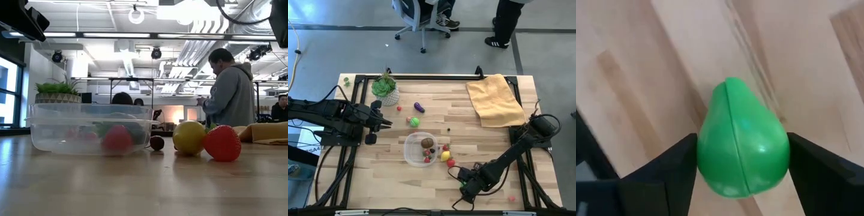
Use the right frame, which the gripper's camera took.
[request] Give me the width of the green pear @ 741,147, please.
[reply] 0.047 m
[request] From this vantage point, how far off is the green pear @ 741,147?
[reply] 0.083 m
